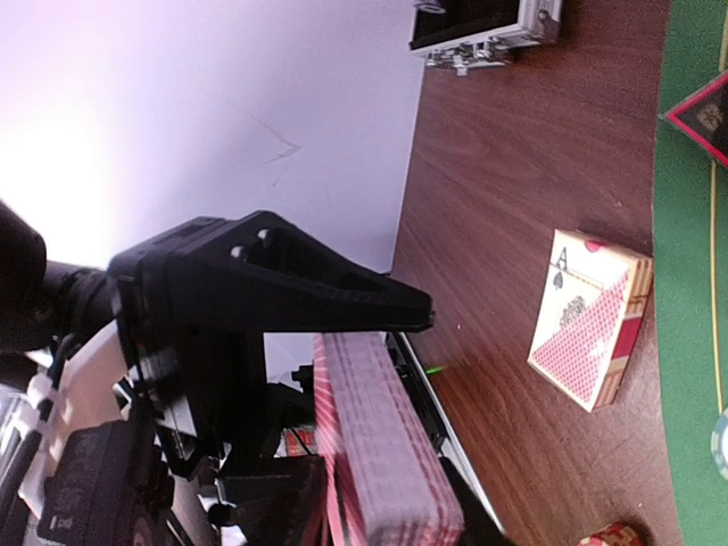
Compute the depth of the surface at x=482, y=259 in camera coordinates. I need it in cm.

33.4 cm

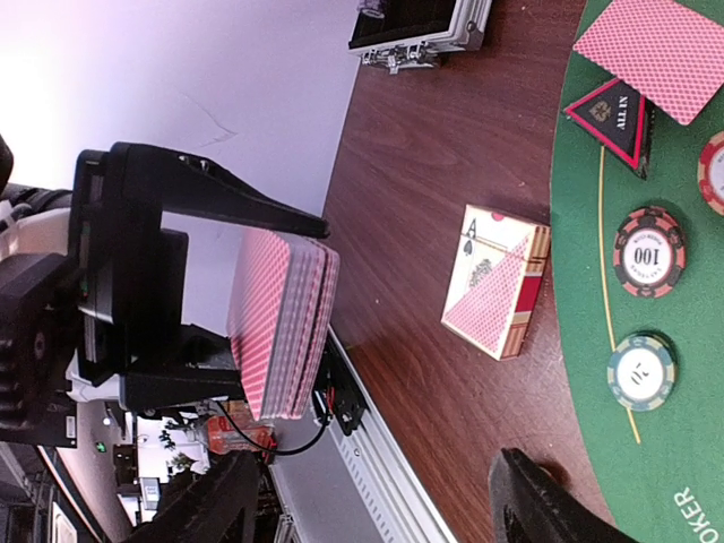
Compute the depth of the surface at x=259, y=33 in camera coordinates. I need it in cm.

44.3 cm

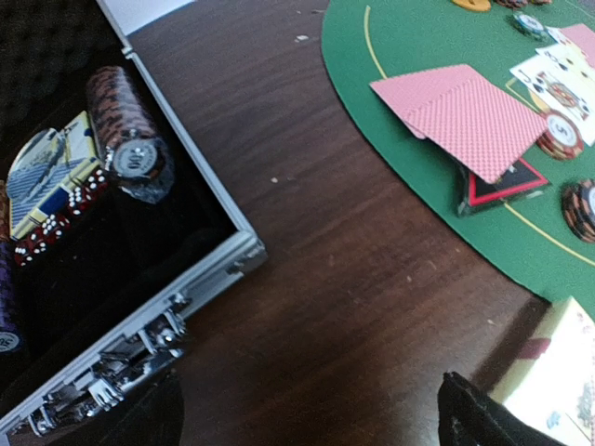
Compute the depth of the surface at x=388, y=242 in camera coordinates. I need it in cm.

15.5 cm

